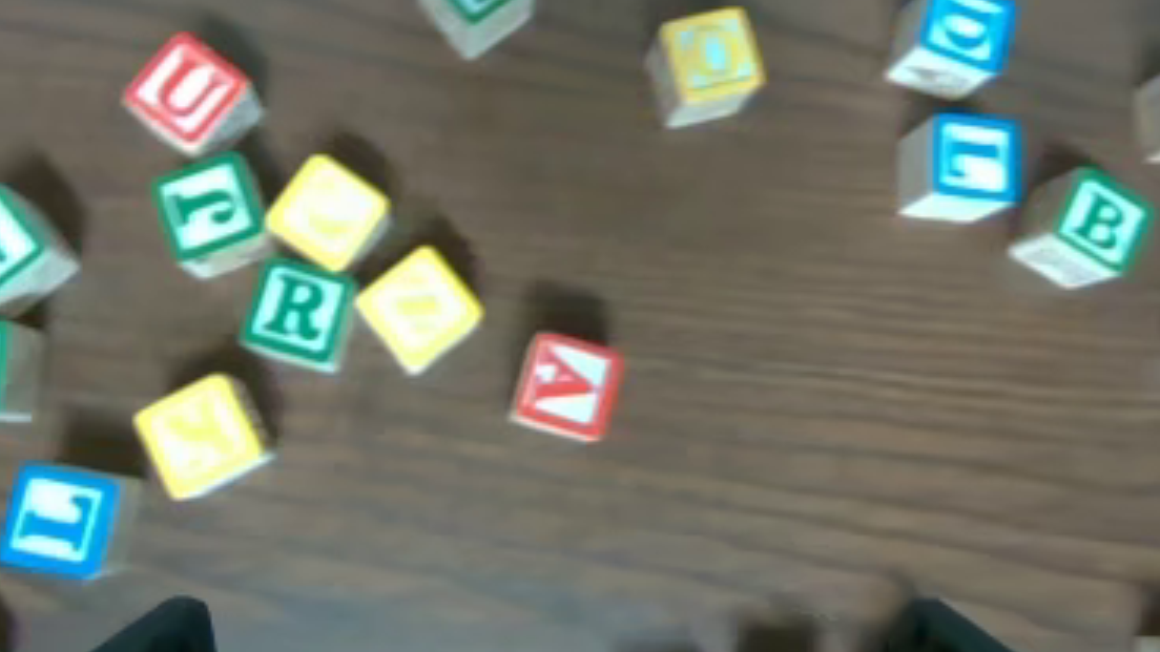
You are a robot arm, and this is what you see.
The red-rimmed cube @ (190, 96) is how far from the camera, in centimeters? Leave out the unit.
33.6
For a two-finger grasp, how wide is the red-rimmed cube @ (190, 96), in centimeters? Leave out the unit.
3.7
